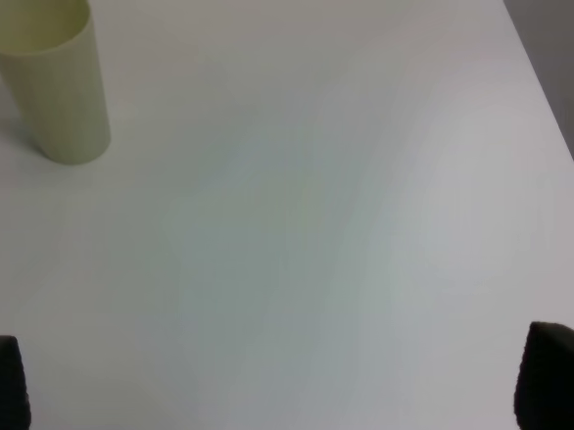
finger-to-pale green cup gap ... 38.8 cm
